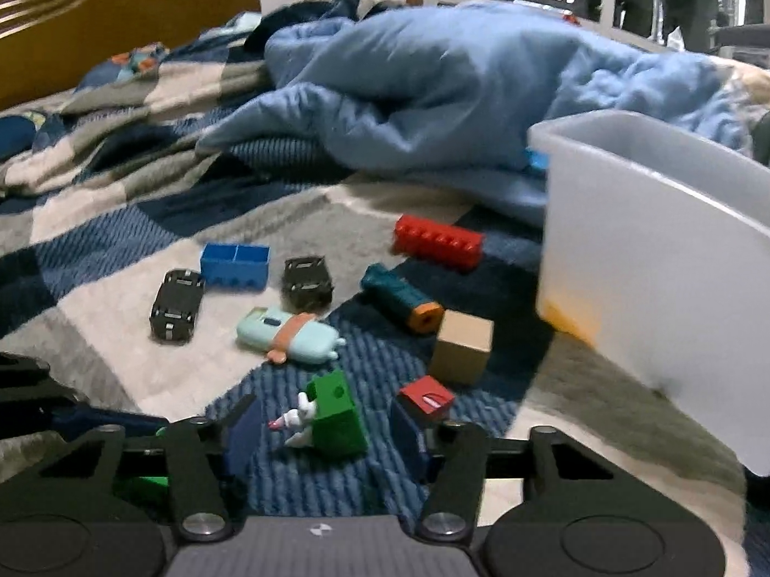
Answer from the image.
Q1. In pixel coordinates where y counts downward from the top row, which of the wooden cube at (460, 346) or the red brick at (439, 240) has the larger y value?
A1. the wooden cube

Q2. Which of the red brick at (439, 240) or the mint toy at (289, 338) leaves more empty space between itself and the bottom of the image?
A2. the red brick

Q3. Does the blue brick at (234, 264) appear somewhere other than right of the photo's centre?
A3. yes

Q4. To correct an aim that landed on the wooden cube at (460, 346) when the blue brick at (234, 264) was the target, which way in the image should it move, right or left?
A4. left

